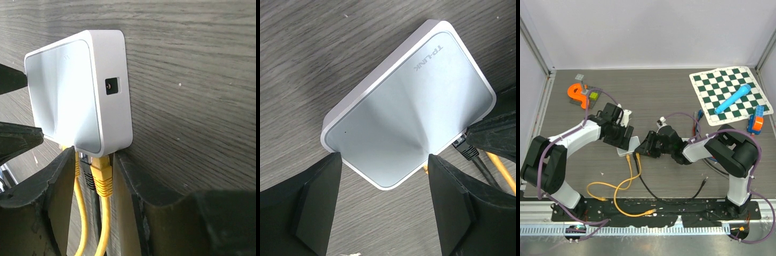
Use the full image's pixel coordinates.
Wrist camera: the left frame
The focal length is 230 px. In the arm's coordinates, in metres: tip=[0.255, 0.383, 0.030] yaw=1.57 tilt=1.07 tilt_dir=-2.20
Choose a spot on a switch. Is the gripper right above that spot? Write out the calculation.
Switch: pixel (82, 90)
Going straight down, the gripper lands at: (91, 154)
Gap right in the picture ≈ 0.004 m
Gap up in the picture ≈ 0.042 m
Picture right, in the arm's axes = (cos(yaw), sin(yaw)) = (cos(1.57), sin(1.57)) = (0.001, 1.000)
Picture up, in the arm's axes = (-sin(yaw), cos(yaw)) = (-1.000, 0.001)
Move = gap right * picture right + gap up * picture up = 0.004 * (0.001, 1.000) + 0.042 * (-1.000, 0.001) = (-0.042, 0.004) m
New position = tip + move = (0.255, 0.383) + (-0.042, 0.004) = (0.213, 0.387) m
Distance to move = sqrt((-0.042)^2 + 0.004^2) = 0.042 m
Lined up (within 0.02 m)? 0.042 >= 0.02, so no
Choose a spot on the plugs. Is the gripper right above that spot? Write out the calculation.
Plugs: pixel (102, 173)
Going straight down, the gripper lands at: (91, 154)
Gap right in the picture ≈ 0.009 m
Gap up in the picture ≈ -0.011 m
Picture right, in the arm's axes = (cos(yaw), sin(yaw)) = (cos(1.57), sin(1.57)) = (0.001, 1.000)
Picture up, in the arm's axes = (-sin(yaw), cos(yaw)) = (-1.000, 0.001)
Move = gap right * picture right + gap up * picture up = 0.009 * (0.001, 1.000) + (-0.011) * (-1.000, 0.001) = (0.011, 0.009) m
New position = tip + move = (0.255, 0.383) + (0.011, 0.009) = (0.266, 0.392) m
Distance to move = sqrt(0.011^2 + 0.009^2) = 0.014 m
Lined up (within 0.02 m)? 0.014 < 0.02, so yes
